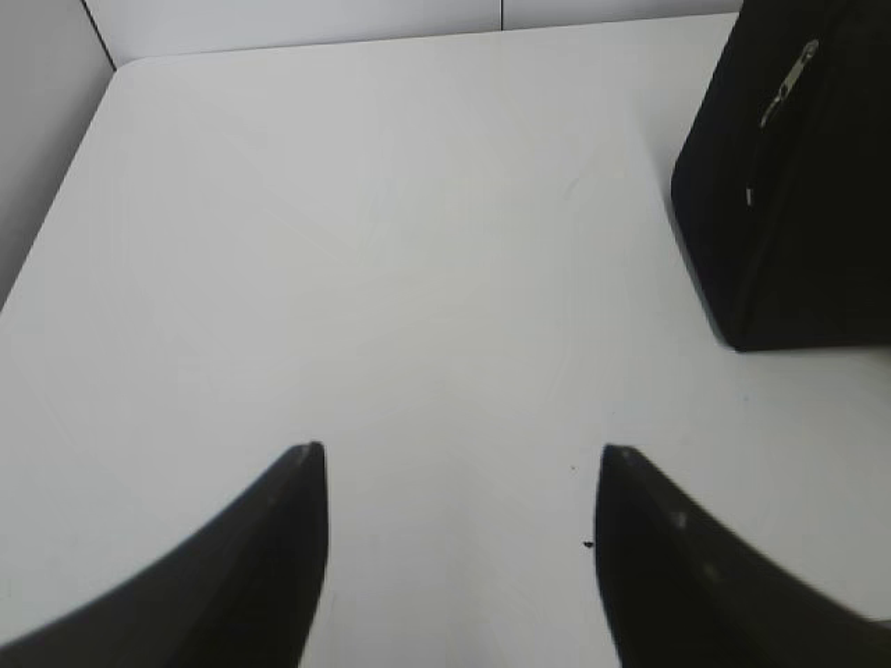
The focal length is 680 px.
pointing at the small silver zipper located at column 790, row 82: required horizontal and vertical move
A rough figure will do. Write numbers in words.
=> fifteen centimetres to the right and six centimetres up
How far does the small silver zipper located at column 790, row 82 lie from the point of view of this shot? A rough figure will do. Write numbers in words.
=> thirty centimetres
